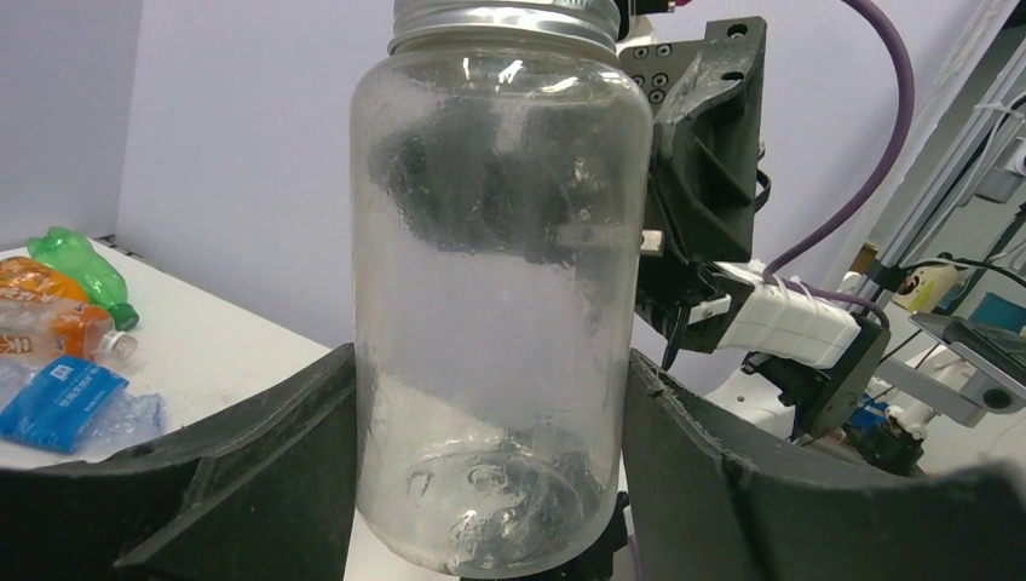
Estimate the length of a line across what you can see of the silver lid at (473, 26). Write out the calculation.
Real size ~ 4.4 cm
Edge pixels: (395, 26), (618, 26)
Apparent size = 618 - 395 = 223 px
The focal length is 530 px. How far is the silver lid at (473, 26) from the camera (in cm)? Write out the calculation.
Distance = focal length * real size / apparent size = 530 * 4.4 / 223 = 10.5 cm
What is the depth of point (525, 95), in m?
0.092
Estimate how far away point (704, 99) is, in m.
0.168
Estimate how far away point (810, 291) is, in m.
0.491
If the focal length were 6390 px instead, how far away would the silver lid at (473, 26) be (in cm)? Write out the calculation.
Distance = focal length * real size / apparent size = 6390 * 4.4 / 223 = 126.1 cm
